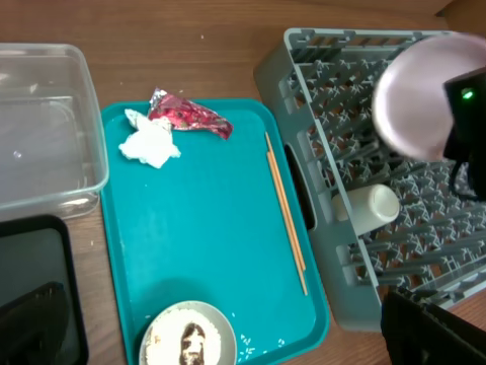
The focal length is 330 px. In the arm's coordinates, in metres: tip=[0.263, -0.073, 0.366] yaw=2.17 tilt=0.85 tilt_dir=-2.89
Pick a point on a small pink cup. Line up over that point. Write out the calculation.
Small pink cup: at (375, 206)
Going straight down, the gripper lands at: (119, 295)
Offset right in the image ≈ 0.333 m
Offset up in the image ≈ 0.125 m
Image right, in the arm's axes = (cos(yaw), sin(yaw)) = (cos(2.17), sin(2.17)) = (-0.564, 0.826)
Image up, in the arm's axes = (-sin(yaw), cos(yaw)) = (-0.826, -0.564)
Move = offset right × image right + offset up × image up = 0.333 × (-0.564, 0.826) + 0.125 × (-0.826, -0.564) = (-0.291, 0.205) m
Goal = tip + move = (0.263, -0.073) + (-0.291, 0.205) = (-0.028, 0.132) m
Distance to move = √((-0.291)² + 0.205²) = 0.356 m
Already lined up (within 0.02 m)? 0.356 ≥ 0.02, so no
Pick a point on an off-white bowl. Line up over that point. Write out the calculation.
Off-white bowl: at (187, 338)
Going straight down, the gripper lands at: (119, 295)
Offset right in the image ≈ 0.088 m
Offset up in the image ≈ -0.050 m
Image right, in the arm's axes = (cos(yaw), sin(yaw)) = (cos(2.17), sin(2.17)) = (-0.564, 0.826)
Image up, in the arm's axes = (-sin(yaw), cos(yaw)) = (-0.826, -0.564)
Move = offset right × image right + offset up × image up = 0.088 × (-0.564, 0.826) + (-0.050) × (-0.826, -0.564) = (-0.008, 0.101) m
Goal = tip + move = (0.263, -0.073) + (-0.008, 0.101) = (0.255, 0.028) m
Distance to move = √((-0.008)² + 0.101²) = 0.101 m
Already lined up (within 0.02 m)? 0.101 ≥ 0.02, so no
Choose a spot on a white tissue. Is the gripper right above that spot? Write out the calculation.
White tissue: at (152, 147)
Going straight down, the gripper lands at: (119, 295)
Offset right in the image ≈ 0.021 m
Offset up in the image ≈ 0.201 m
Image right, in the arm's axes = (cos(yaw), sin(yaw)) = (cos(2.17), sin(2.17)) = (-0.564, 0.826)
Image up, in the arm's axes = (-sin(yaw), cos(yaw)) = (-0.826, -0.564)
Move = offset right × image right + offset up × image up = 0.021 × (-0.564, 0.826) + 0.201 × (-0.826, -0.564) = (-0.178, -0.096) m
Goal = tip + move = (0.263, -0.073) + (-0.178, -0.096) = (0.085, -0.169) m
Distance to move = √((-0.178)² + (-0.096)²) = 0.202 m
Lined up (within 0.02 m)? 0.202 ≥ 0.02, so no
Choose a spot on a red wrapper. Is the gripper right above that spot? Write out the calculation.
Red wrapper: at (190, 114)
Going straight down, the gripper lands at: (119, 295)
Offset right in the image ≈ 0.075 m
Offset up in the image ≈ 0.268 m
Image right, in the arm's axes = (cos(yaw), sin(yaw)) = (cos(2.17), sin(2.17)) = (-0.564, 0.826)
Image up, in the arm's axes = (-sin(yaw), cos(yaw)) = (-0.826, -0.564)
Move = offset right × image right + offset up × image up = 0.075 × (-0.564, 0.826) + 0.268 × (-0.826, -0.564) = (-0.264, -0.089) m
Goal = tip + move = (0.263, -0.073) + (-0.264, -0.089) = (-0.001, -0.162) m
Distance to move = √((-0.264)² + (-0.089)²) = 0.279 m
Lined up (within 0.02 m)? 0.279 ≥ 0.02, so no
